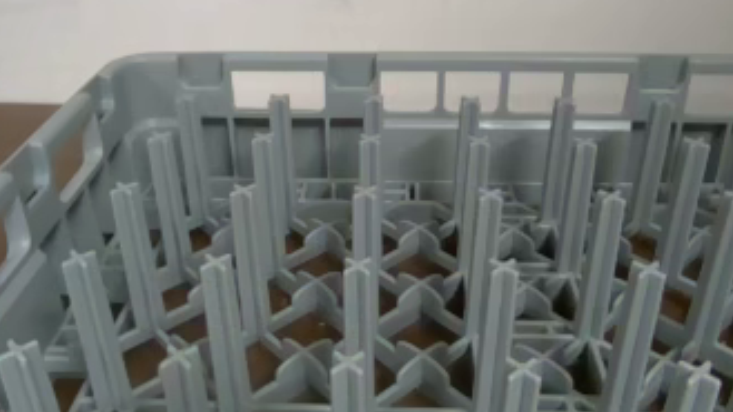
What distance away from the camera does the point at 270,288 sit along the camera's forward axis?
15.62 inches

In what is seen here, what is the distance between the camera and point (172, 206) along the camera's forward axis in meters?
0.417

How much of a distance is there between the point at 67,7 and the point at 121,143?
23.8cm

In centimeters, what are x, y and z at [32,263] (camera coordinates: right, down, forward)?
(-15.4, 2.7, 33.1)

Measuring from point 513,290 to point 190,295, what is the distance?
0.600 feet

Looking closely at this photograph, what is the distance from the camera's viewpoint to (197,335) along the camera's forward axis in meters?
0.366

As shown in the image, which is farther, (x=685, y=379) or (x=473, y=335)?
(x=473, y=335)

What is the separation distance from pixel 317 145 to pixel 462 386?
0.208 m

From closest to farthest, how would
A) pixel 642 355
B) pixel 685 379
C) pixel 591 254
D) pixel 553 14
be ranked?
1. pixel 685 379
2. pixel 642 355
3. pixel 591 254
4. pixel 553 14

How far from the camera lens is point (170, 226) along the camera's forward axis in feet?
1.367

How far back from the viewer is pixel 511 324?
275 millimetres

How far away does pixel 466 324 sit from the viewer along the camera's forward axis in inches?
13.74

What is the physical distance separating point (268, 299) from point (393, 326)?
0.073 metres

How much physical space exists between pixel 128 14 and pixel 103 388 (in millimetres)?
397

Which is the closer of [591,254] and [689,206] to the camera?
[591,254]

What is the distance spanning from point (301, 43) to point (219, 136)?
16.6 cm

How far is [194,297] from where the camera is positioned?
37.5 cm

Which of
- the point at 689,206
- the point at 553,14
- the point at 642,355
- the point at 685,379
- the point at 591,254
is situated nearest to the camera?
the point at 685,379

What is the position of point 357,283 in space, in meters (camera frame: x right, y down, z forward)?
(-0.003, 0.029, 0.269)

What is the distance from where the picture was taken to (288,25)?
1.967 ft

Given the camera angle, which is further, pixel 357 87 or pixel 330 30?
pixel 330 30

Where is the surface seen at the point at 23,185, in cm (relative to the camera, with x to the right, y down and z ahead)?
(-15.8, -0.9, 33.1)

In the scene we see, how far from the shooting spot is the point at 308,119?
47.1cm
